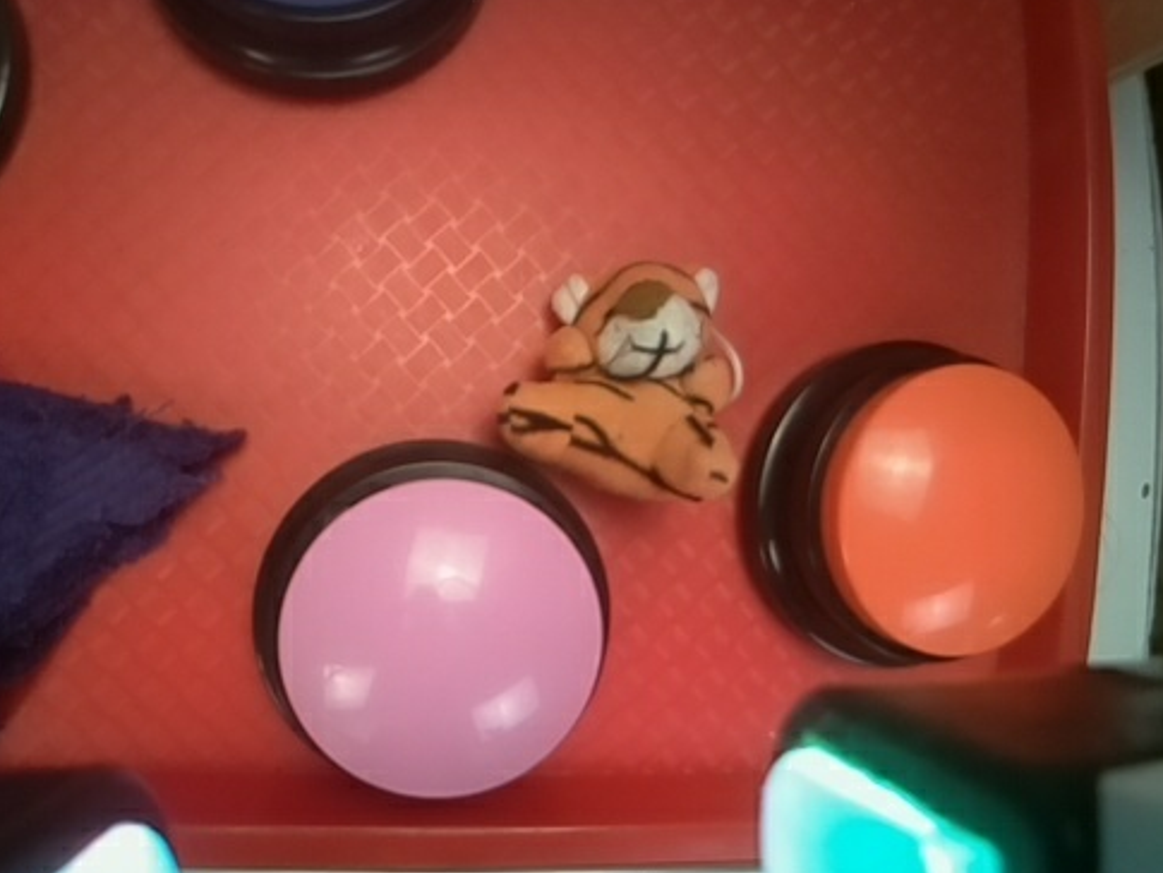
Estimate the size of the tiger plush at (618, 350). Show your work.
True size ≈ 5.1 cm
Opposite edges: (618, 269), (618, 492)
Apparent size = 492 − 269 = 223 px
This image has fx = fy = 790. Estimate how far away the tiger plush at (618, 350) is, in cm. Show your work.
Distance = focal length × true size ÷ apparent size = 790 × 5.1 ÷ 223 = 18.1 cm
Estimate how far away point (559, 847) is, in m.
0.198
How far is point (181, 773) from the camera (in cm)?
19.5
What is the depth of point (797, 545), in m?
0.194
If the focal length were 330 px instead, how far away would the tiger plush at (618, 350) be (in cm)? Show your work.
Distance = focal length × true size ÷ apparent size = 330 × 5.1 ÷ 223 = 7.5 cm
